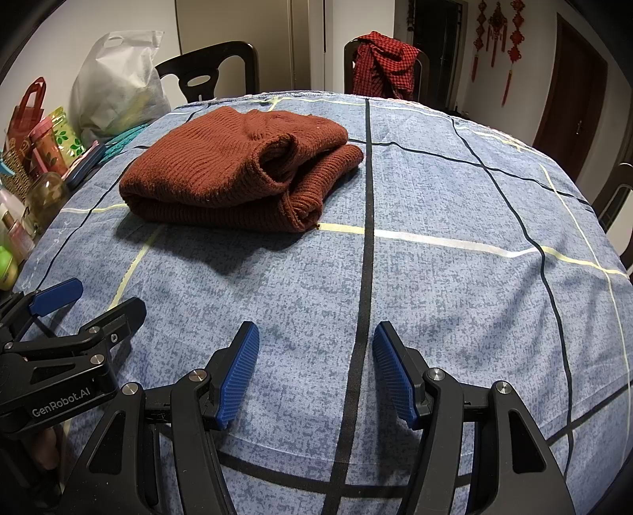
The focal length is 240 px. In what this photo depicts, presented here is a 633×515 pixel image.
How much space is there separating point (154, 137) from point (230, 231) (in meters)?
0.324

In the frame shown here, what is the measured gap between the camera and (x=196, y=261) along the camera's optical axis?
0.495 feet

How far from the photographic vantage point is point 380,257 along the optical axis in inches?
6.01

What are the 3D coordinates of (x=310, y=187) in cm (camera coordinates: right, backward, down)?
(-0.2, -16.0, -5.4)

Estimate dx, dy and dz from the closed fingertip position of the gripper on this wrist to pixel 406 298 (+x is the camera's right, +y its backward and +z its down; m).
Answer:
(0.052, -0.005, -0.018)

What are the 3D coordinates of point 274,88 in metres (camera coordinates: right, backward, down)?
(-0.169, -0.827, -0.760)

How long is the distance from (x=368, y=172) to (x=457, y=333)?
6.44 inches

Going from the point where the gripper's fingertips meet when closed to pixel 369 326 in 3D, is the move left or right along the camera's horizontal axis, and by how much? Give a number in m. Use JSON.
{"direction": "right", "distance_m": 0.028}

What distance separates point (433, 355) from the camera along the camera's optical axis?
112 millimetres

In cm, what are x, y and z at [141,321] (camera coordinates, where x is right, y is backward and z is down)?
(-10.6, -12.0, 3.4)

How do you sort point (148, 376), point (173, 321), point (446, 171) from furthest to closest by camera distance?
point (446, 171), point (173, 321), point (148, 376)

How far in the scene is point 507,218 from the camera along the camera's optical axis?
18.2 cm

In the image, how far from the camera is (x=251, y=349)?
10.5 cm

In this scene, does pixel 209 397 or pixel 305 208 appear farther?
pixel 305 208

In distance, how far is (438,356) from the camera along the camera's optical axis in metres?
0.111

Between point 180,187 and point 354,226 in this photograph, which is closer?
point 180,187

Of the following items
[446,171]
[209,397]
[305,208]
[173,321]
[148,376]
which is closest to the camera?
[209,397]

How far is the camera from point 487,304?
0.127m

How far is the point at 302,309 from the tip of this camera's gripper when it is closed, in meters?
0.016

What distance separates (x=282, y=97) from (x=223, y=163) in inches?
12.14

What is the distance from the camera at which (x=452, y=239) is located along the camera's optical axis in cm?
16.3

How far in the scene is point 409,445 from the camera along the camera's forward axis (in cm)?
8.4

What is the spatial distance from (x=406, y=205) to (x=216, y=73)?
742 mm

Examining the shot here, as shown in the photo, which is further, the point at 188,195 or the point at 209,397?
the point at 188,195

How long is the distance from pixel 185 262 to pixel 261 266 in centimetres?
5.5

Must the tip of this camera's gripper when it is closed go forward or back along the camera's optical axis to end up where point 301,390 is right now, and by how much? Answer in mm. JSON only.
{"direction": "back", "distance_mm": 25}

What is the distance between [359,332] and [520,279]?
13.7 centimetres
